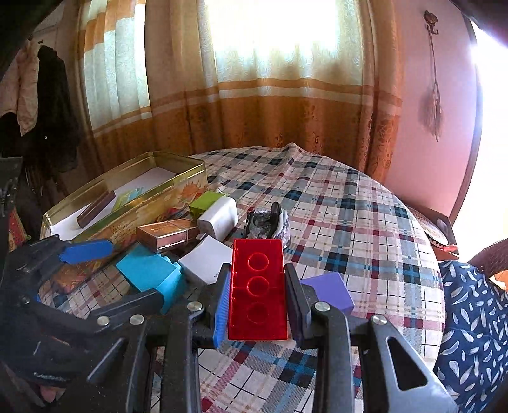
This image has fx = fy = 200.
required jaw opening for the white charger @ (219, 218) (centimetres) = 3.5
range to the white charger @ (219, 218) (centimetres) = 20.1
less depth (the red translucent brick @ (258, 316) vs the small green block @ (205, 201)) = red translucent brick
